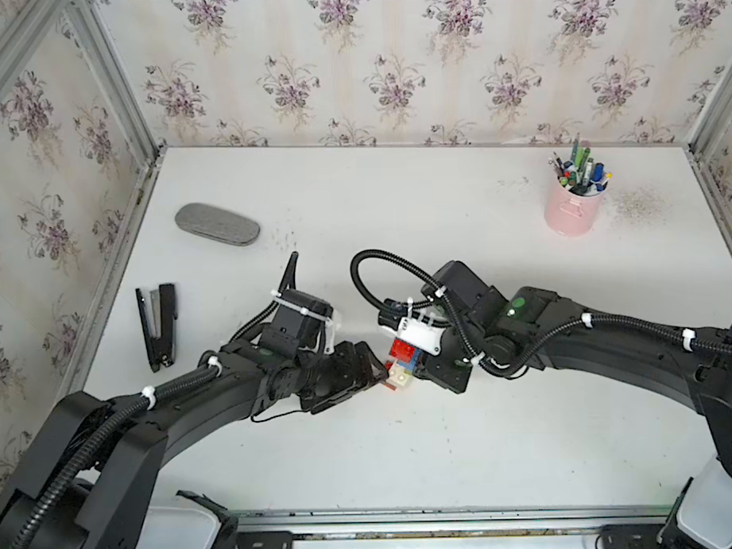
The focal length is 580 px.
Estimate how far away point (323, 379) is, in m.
0.761
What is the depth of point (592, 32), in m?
1.077
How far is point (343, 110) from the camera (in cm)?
119.8
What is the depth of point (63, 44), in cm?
97.0
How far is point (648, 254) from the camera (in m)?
1.094
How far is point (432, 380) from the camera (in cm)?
74.1
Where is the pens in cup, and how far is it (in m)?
(579, 175), 1.058 m
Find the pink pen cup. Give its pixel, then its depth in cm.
(568, 212), 102.4 cm
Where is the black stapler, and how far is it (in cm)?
(159, 316), 94.4 cm
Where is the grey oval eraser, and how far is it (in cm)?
(216, 222), 104.7 cm
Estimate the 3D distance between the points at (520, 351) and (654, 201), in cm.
66.4
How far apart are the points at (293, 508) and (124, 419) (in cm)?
41.9
